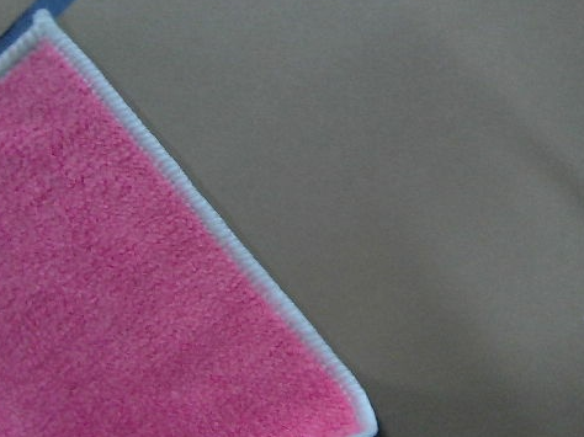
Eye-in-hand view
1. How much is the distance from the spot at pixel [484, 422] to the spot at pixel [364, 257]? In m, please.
It comes to 0.069 m.
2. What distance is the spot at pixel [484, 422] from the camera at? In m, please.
The spot at pixel [484, 422] sits about 0.193 m away.
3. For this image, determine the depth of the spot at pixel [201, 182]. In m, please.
Its depth is about 0.201 m.
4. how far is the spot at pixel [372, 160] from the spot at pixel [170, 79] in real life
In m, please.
Somewhere around 0.076 m.
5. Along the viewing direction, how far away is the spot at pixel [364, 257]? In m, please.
Looks like 0.194 m.
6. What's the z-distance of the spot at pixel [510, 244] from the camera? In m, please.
The spot at pixel [510, 244] sits about 0.186 m away.
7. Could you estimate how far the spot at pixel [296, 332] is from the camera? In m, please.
0.199 m.
